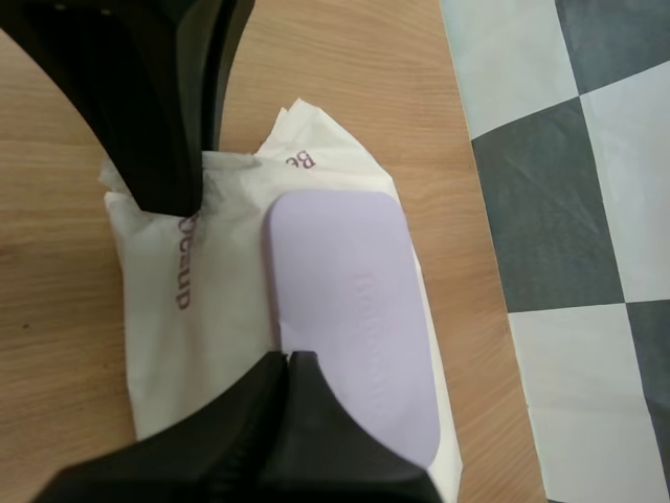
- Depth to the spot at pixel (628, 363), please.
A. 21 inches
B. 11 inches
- B
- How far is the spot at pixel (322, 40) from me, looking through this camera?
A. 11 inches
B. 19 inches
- A
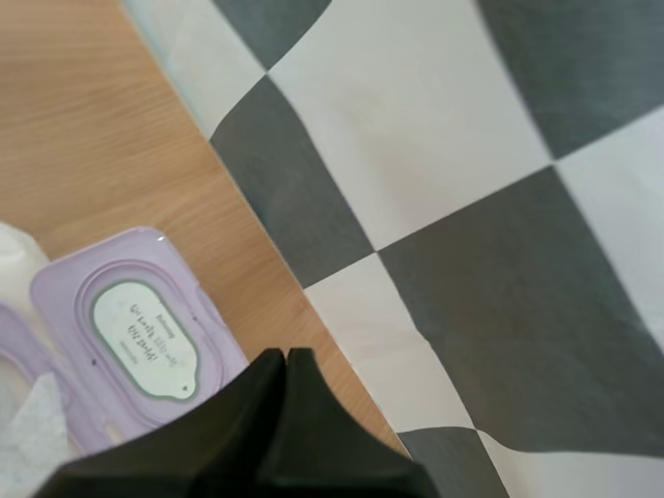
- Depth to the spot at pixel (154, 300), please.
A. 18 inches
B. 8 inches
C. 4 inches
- B
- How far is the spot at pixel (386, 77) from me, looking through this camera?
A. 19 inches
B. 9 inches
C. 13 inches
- B
